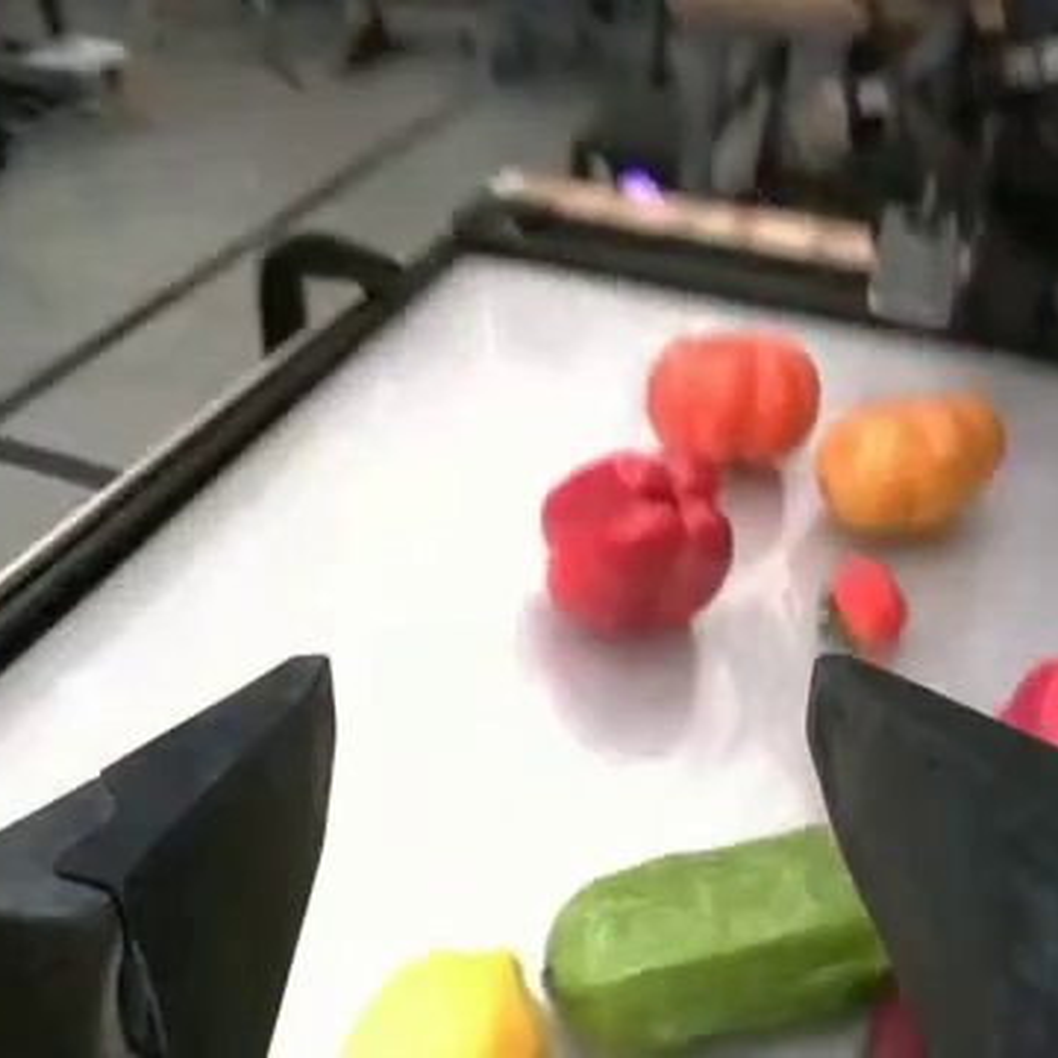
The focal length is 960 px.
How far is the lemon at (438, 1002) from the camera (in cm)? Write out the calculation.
Physical size ≈ 4.5 cm
Edge pixels: (368, 1002), (539, 1002)
Size in the image = 539 − 368 = 171 px
Distance = focal length × physical size / size in the image = 960 × 4.5 / 171 = 25.3 cm
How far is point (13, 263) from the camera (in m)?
2.535
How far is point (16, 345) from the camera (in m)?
2.194
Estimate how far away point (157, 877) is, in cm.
6.2
